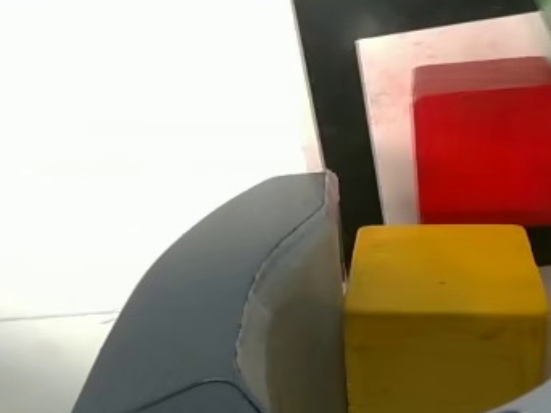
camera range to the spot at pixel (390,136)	21.0cm
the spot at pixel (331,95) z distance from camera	20.9cm
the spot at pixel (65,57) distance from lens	22.4cm
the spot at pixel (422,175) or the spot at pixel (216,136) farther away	The spot at pixel (216,136)
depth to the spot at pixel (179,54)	21.5cm
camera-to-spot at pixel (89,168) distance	24.0cm
